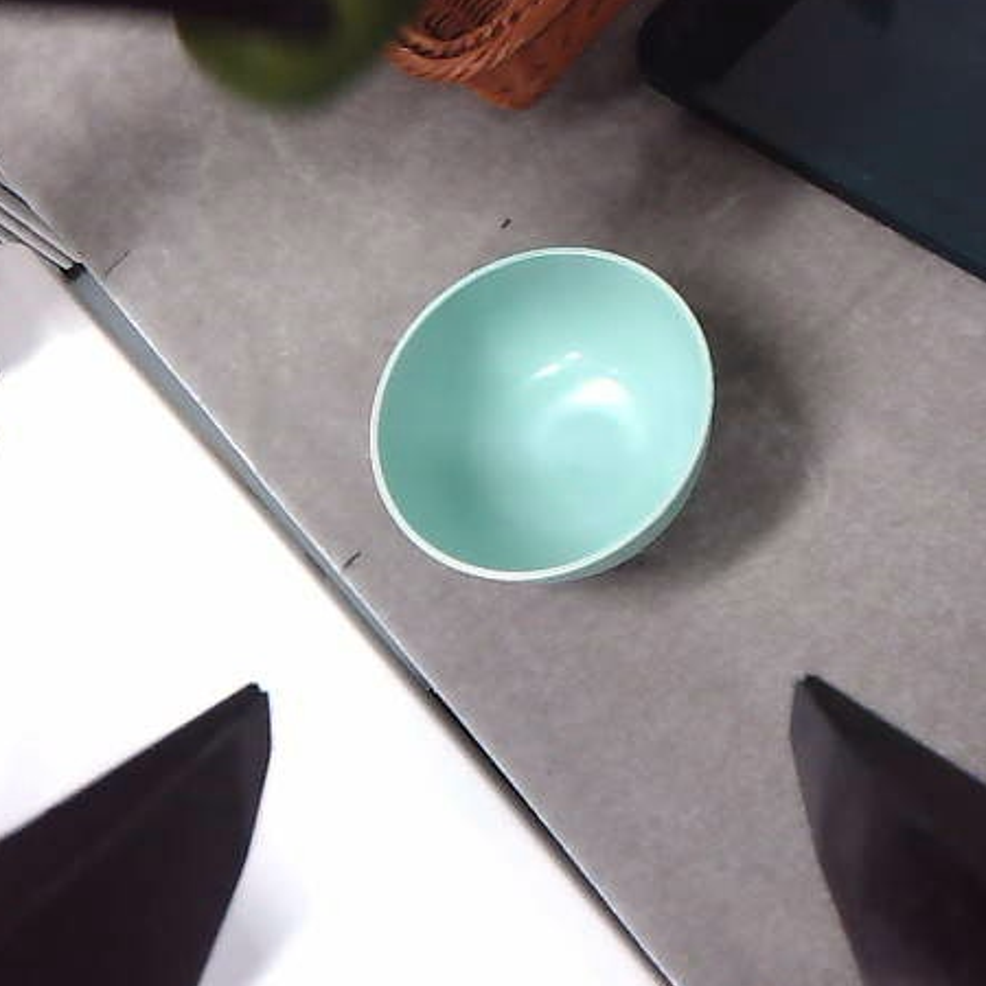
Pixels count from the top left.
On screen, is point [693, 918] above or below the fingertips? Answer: below
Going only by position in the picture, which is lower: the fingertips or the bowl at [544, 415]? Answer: the fingertips
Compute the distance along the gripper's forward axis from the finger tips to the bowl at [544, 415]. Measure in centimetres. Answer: about 25.8 cm
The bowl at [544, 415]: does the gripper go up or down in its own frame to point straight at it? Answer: down
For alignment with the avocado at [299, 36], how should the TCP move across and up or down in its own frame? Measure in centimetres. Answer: left by 4.9 cm and up by 8.3 cm
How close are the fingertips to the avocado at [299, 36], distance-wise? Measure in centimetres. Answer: about 15.5 cm
